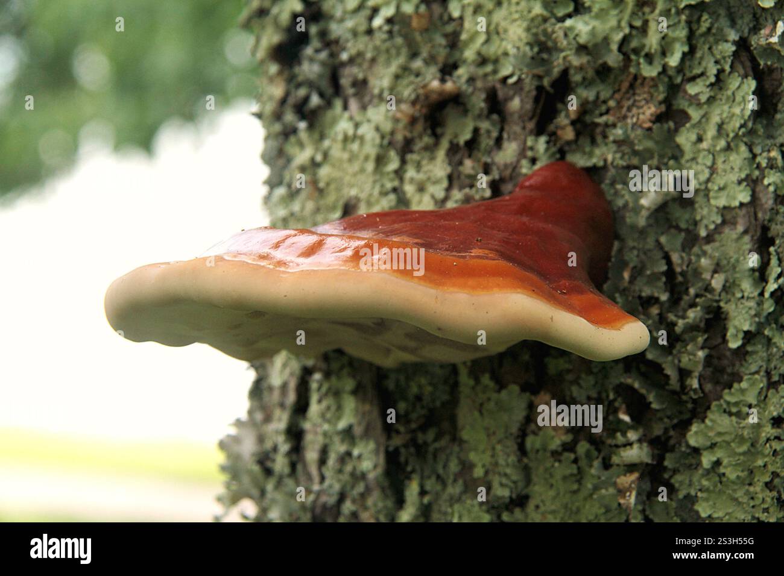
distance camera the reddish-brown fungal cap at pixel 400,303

approximately 23.2 centimetres

